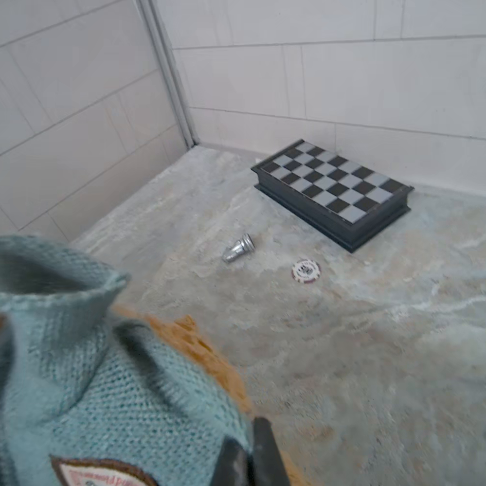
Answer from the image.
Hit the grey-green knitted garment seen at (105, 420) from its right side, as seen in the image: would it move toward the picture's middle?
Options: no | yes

no

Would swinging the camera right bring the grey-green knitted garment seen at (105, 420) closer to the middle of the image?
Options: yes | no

no

